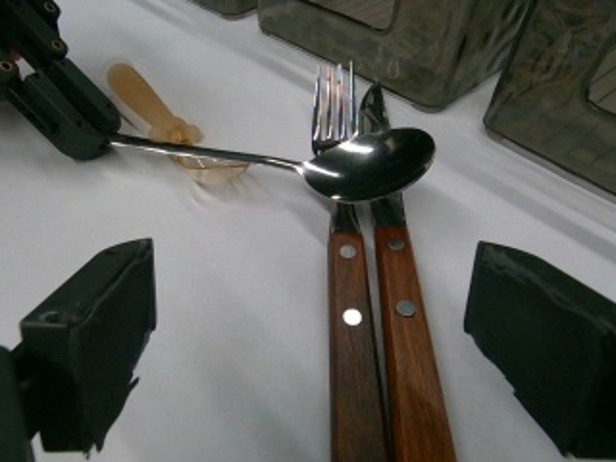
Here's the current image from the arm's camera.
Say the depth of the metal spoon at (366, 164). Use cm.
about 17.0 cm
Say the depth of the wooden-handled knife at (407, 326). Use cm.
about 13.5 cm
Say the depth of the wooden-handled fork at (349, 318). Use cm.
about 13.6 cm
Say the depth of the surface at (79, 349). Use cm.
about 5.8 cm
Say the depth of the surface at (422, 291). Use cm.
about 15.5 cm
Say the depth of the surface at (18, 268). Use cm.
about 15.9 cm
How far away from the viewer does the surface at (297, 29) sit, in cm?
about 26.1 cm
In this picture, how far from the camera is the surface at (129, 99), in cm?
about 22.0 cm
